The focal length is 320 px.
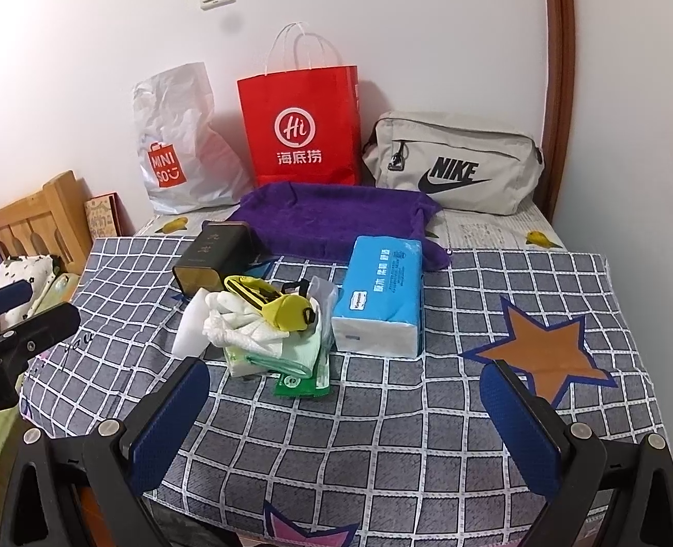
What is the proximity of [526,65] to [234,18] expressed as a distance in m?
0.697

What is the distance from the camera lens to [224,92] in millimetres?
655

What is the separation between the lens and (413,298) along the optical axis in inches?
12.79

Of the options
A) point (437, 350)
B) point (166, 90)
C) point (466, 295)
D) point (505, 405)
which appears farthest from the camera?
point (166, 90)

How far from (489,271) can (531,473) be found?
1.313ft

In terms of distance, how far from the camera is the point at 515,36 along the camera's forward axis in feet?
1.627

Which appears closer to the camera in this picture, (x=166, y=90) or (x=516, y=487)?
(x=516, y=487)

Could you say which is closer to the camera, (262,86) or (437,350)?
(437,350)

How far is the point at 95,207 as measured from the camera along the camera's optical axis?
32.67 inches

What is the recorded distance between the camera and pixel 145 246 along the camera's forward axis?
54.0 centimetres

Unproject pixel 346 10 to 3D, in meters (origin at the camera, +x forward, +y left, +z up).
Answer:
(0.521, -0.018, 0.573)

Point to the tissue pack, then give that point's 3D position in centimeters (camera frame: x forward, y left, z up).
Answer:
(383, 295), at (32.9, -4.8, -2.3)

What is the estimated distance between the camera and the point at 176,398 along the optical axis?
8.3 cm

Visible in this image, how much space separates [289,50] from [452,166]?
0.448 metres

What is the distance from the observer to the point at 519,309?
14.56 inches

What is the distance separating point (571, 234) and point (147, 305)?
0.888 meters

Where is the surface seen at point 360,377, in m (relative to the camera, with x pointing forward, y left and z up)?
(0.314, -0.024, -0.107)

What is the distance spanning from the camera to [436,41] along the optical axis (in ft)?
1.778
